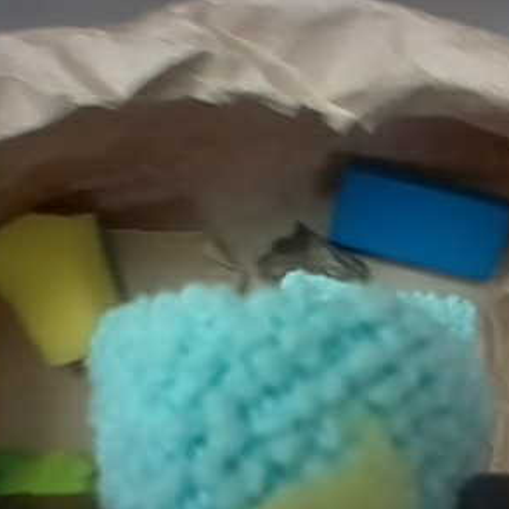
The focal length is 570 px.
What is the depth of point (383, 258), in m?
0.224
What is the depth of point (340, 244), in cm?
21.4
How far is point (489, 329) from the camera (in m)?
0.217
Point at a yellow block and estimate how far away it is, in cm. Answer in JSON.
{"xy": [45, 264], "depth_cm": 19.8}
